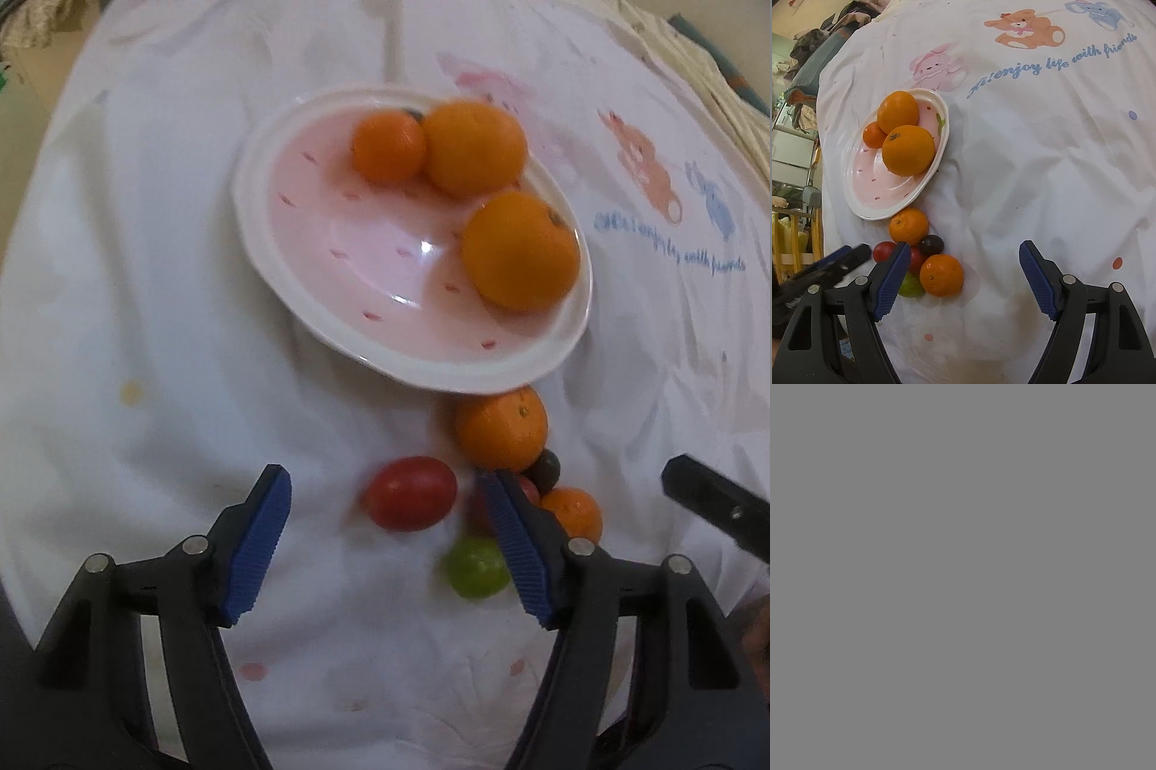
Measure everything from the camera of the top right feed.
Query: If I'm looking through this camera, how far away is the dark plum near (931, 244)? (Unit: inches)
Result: 6.9
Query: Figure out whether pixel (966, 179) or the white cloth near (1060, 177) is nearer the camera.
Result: white cloth near (1060, 177)
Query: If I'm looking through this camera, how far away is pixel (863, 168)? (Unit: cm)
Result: 26.4
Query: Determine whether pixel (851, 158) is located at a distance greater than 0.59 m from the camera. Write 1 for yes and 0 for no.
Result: 0
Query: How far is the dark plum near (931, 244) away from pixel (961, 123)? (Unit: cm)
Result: 13.2
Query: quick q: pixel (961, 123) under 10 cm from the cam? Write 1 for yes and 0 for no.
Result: 0
